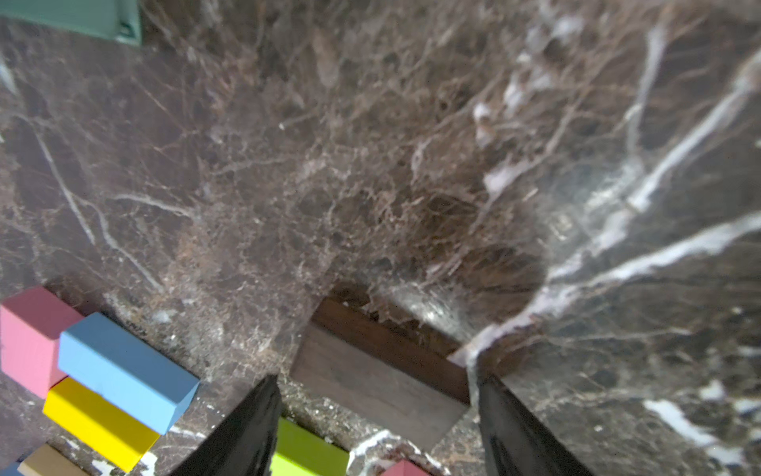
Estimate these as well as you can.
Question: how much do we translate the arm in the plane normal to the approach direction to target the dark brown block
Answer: 0.3 cm to the left and 1.6 cm up

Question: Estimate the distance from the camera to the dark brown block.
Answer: 8.7 cm

